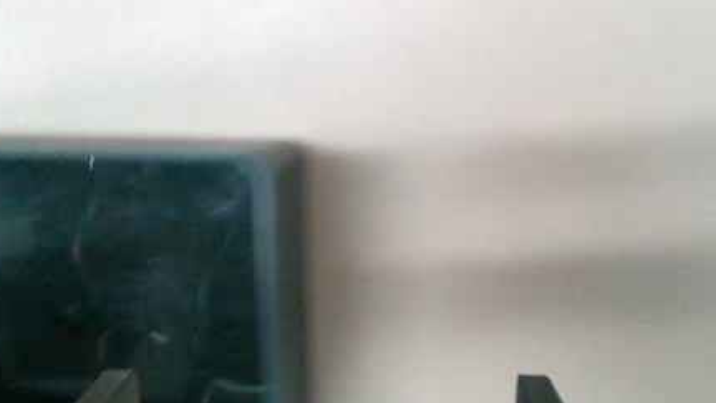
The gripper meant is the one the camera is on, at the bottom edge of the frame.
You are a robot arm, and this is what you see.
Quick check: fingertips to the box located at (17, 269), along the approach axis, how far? 21.4cm.
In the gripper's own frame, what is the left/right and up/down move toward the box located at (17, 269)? 20.1cm to the left, then 3.2cm down.
